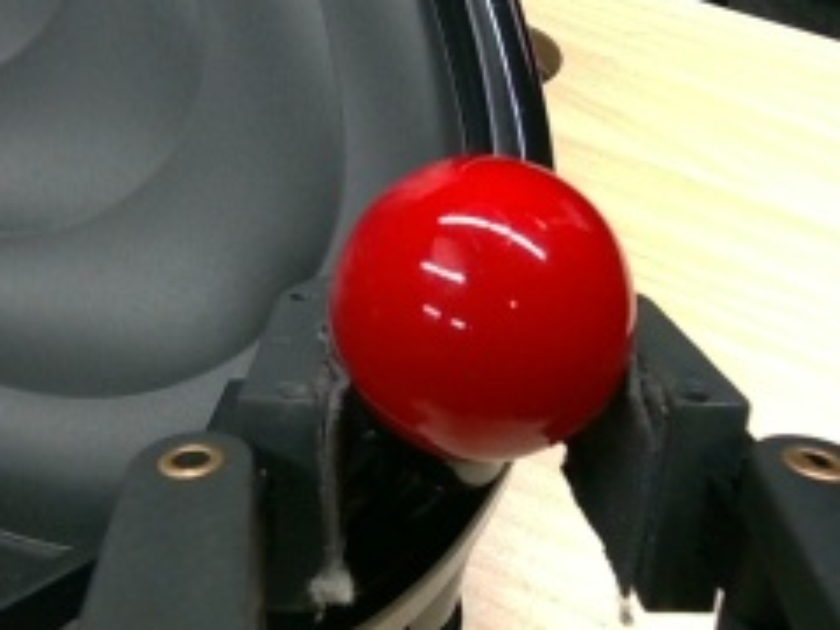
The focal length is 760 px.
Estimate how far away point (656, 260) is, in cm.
26.4
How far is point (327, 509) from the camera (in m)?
0.076
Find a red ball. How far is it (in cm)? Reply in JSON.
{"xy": [481, 292], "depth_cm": 7.7}
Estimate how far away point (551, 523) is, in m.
0.208
